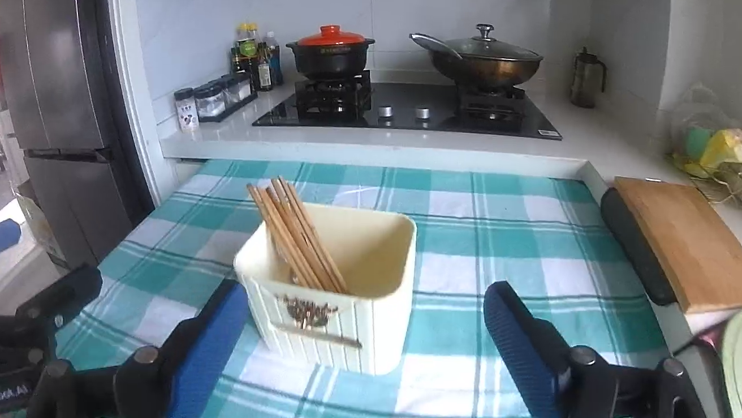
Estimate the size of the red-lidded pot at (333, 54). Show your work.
Actual span ≈ 20.0 cm
Edges: (294, 57), (367, 47)
Apparent span = √((367 − 294)² + (57 − 47)²) = 74 px
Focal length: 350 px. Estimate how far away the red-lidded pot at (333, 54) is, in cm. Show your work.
Depth = focal length × actual span ÷ apparent span = 350 × 20.0 ÷ 74 = 94.6 cm
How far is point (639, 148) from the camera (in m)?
0.656
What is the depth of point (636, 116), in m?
0.697
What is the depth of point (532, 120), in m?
0.807
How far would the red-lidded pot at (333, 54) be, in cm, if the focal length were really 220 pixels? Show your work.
Depth = focal length × actual span ÷ apparent span = 220 × 20.0 ÷ 74 = 59.5 cm
